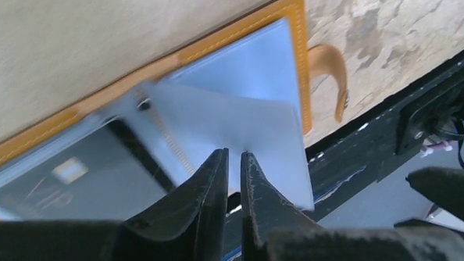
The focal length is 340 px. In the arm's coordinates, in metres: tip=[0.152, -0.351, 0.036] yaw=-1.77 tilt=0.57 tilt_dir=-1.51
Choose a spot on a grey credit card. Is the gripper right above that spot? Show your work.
Grey credit card: at (101, 180)
Going straight down, the gripper lands at: (226, 147)
Offset right in the picture ≈ -0.053 m
Offset up in the picture ≈ -0.005 m
Picture right, in the arm's axes = (cos(yaw), sin(yaw)) = (cos(-1.77), sin(-1.77)) = (-0.198, -0.980)
Picture up, in the arm's axes = (-sin(yaw), cos(yaw)) = (0.980, -0.198)
Move = offset right · picture right + offset up · picture up = -0.053 · (-0.198, -0.980) + (-0.005) · (0.980, -0.198) = (0.006, 0.053) m
Goal = tip + move = (0.152, -0.351) + (0.006, 0.053) = (0.158, -0.298) m
Length of the move = √(0.006² + 0.053²) = 0.053 m
Lined up (within 0.02 m)? 0.053 ≥ 0.02, so no
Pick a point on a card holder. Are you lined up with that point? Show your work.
Card holder: at (183, 67)
Going straight down, the gripper lands at: (226, 147)
Offset right in the picture ≈ -0.010 m
Offset up in the picture ≈ 0.039 m
Picture right, in the arm's axes = (cos(yaw), sin(yaw)) = (cos(-1.77), sin(-1.77)) = (-0.198, -0.980)
Picture up, in the arm's axes = (-sin(yaw), cos(yaw)) = (0.980, -0.198)
Move = offset right · picture right + offset up · picture up = -0.010 · (-0.198, -0.980) + 0.039 · (0.980, -0.198) = (0.040, 0.002) m
Goal = tip + move = (0.152, -0.351) + (0.040, 0.002) = (0.192, -0.349) m
Length of the move = √(0.040² + 0.002²) = 0.040 m
Lined up (within 0.02 m)? 0.040 ≥ 0.02, so no
